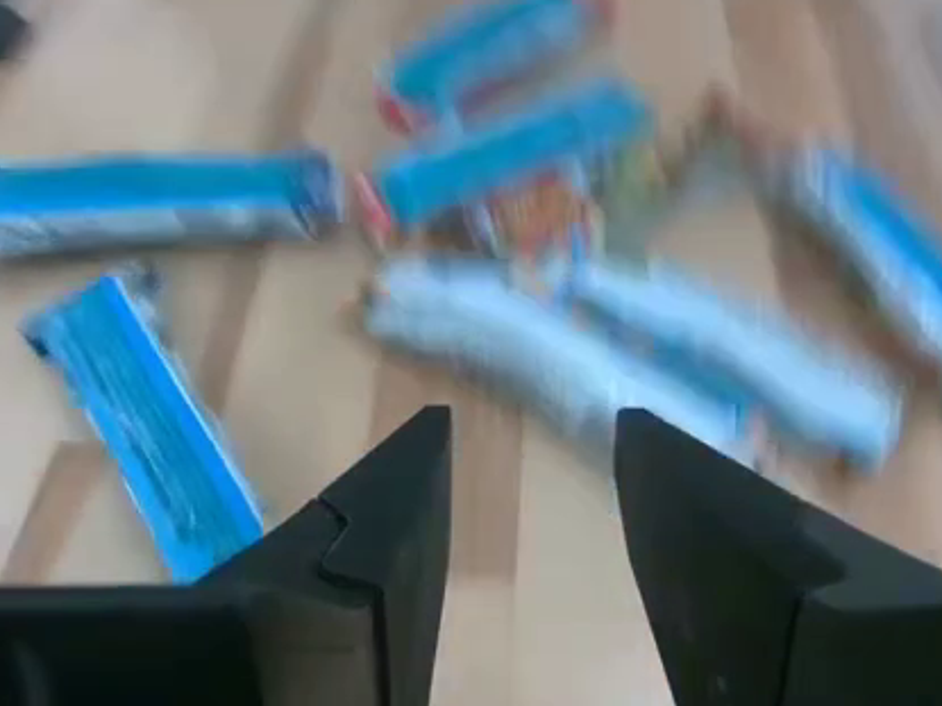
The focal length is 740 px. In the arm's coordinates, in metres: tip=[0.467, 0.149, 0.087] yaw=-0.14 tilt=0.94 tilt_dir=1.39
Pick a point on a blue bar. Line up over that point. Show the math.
Blue bar: pixel (146, 430)
Going straight down, the gripper lands at: (482, 592)
Error right in the picture ~ -0.090 m
Error up in the picture ~ 0.035 m
Picture right, in the arm's axes = (cos(yaw), sin(yaw)) = (cos(-0.14), sin(-0.14)) = (0.990, -0.140)
Picture up, in the arm's axes = (-sin(yaw), cos(yaw)) = (0.140, 0.990)
Move = error right * picture right + error up * picture up = -0.090 * (0.990, -0.140) + 0.035 * (0.140, 0.990) = (-0.084, 0.047) m
Goal = tip + move = (0.467, 0.149) + (-0.084, 0.047) = (0.383, 0.196) m
Distance to move = sqrt((-0.084)**2 + 0.047**2) = 0.096 m
Lined up to begin with (within 0.02 m)? 0.096 >= 0.02, so no
